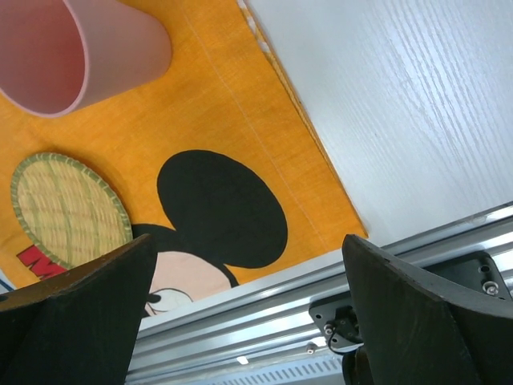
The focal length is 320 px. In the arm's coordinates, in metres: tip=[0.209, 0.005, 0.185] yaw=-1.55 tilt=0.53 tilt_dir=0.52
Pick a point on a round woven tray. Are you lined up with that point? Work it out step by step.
Round woven tray: at (70, 212)
Spot straight below the gripper: (299, 147)
Error right in the picture ≈ -0.299 m
Error up in the picture ≈ -0.114 m
Picture right, in the arm's axes = (cos(yaw), sin(yaw)) = (cos(-1.55), sin(-1.55)) = (0.021, -1.000)
Picture up, in the arm's axes = (-sin(yaw), cos(yaw)) = (1.000, 0.021)
Move = error right × picture right + error up × picture up = -0.299 × (0.021, -1.000) + (-0.114) × (1.000, 0.021) = (-0.120, 0.297) m
Target = tip + move = (0.209, 0.005) + (-0.120, 0.297) = (0.089, 0.302) m
Distance to move = √((-0.120)² + 0.297²) = 0.320 m
Lined up (within 0.02 m)? 0.320 ≥ 0.02, so no
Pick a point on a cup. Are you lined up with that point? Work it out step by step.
Cup: at (74, 54)
Spot straight below the gripper: (299, 147)
Error right in the picture ≈ -0.184 m
Error up in the picture ≈ 0.080 m
Picture right, in the arm's axes = (cos(yaw), sin(yaw)) = (cos(-1.55), sin(-1.55)) = (0.021, -1.000)
Picture up, in the arm's axes = (-sin(yaw), cos(yaw)) = (1.000, 0.021)
Move = error right × picture right + error up × picture up = -0.184 × (0.021, -1.000) + 0.080 × (1.000, 0.021) = (0.076, 0.186) m
Target = tip + move = (0.209, 0.005) + (0.076, 0.186) = (0.285, 0.191) m
Distance to move = √(0.076² + 0.186²) = 0.201 m
Lined up (within 0.02 m)? 0.201 ≥ 0.02, so no
